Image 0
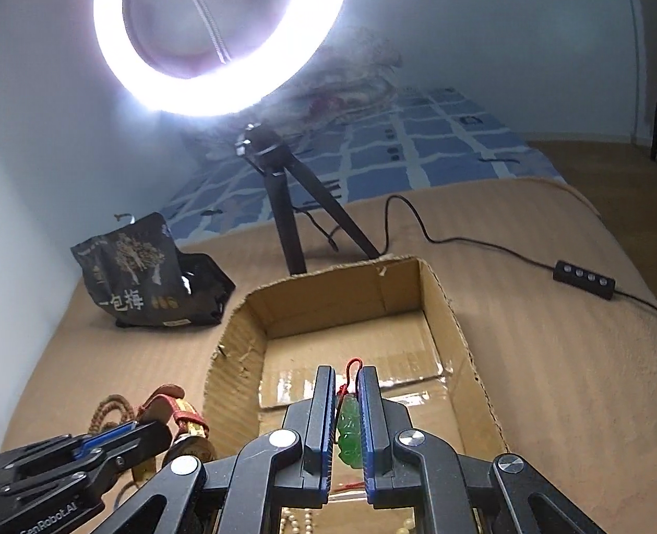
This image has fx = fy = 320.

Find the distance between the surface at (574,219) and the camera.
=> About 33.0 cm
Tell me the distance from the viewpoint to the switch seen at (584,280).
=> About 24.1 cm
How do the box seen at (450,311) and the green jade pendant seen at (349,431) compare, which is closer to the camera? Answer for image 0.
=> The green jade pendant
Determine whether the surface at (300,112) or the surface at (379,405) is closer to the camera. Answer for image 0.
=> The surface at (379,405)
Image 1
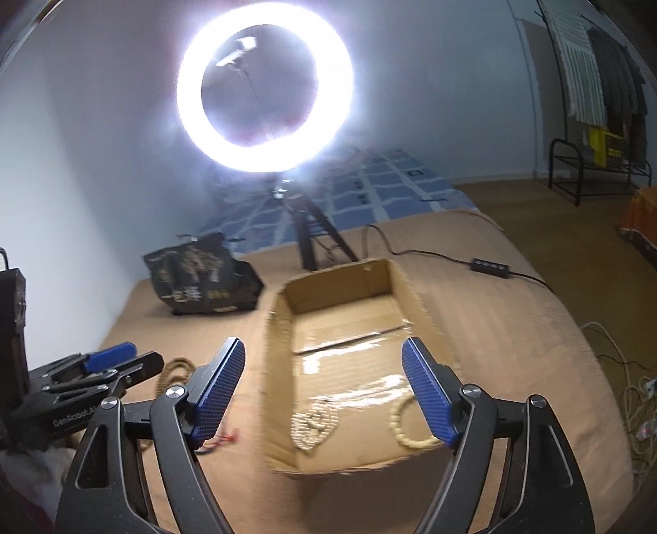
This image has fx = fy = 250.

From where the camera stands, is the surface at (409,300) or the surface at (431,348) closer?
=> The surface at (431,348)
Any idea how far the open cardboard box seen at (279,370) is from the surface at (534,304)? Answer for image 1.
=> About 36.1 cm
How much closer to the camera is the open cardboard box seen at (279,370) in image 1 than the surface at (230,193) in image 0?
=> 47.2 cm
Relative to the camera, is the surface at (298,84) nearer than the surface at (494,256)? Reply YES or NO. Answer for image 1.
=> YES
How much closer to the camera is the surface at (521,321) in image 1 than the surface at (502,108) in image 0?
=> 100.2 cm
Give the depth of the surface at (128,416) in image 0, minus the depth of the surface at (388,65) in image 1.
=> -81.2 cm
